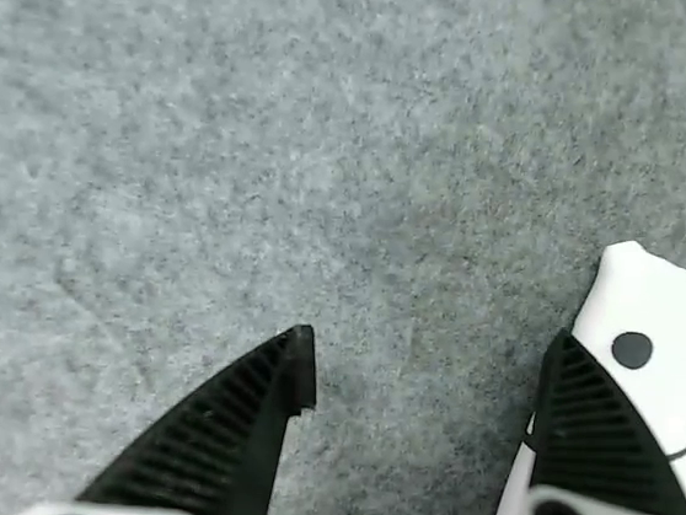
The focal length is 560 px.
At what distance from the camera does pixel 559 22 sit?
14.5 cm

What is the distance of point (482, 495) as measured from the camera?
0.173 m

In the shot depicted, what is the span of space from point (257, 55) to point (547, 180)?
8.4 centimetres

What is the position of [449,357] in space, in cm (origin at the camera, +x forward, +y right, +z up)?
(16.2, 3.1, -2.9)

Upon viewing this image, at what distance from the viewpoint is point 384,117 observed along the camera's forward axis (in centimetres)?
14.5

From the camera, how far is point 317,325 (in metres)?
0.155

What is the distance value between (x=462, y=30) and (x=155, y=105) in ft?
0.261

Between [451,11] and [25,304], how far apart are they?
0.132 meters

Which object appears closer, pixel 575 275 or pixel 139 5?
pixel 139 5

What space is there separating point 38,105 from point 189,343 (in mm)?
70

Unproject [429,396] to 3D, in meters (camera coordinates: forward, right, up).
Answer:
(0.164, 0.025, -0.040)

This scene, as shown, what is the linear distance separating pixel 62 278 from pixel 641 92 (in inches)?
6.32

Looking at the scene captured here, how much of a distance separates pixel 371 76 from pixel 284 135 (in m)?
0.027

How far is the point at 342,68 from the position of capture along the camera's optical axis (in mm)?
141

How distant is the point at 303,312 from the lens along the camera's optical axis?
0.504 feet

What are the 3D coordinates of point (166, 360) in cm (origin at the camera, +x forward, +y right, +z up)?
(15.2, -4.8, -2.8)

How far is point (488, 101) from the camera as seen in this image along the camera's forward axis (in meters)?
0.147

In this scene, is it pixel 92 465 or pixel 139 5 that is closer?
pixel 139 5

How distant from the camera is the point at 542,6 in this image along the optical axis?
0.470 feet

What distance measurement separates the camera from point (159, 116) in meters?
0.138
